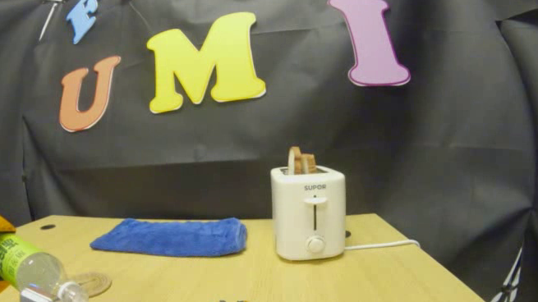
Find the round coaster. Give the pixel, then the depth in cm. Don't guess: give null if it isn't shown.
(92, 284), 35.7 cm
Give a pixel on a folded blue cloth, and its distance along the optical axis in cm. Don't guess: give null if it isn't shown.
(170, 236), 55.8 cm
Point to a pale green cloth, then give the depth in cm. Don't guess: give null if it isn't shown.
null
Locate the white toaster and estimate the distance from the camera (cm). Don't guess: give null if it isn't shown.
(308, 212), 41.2 cm
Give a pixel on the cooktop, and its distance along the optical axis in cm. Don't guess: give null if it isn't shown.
null
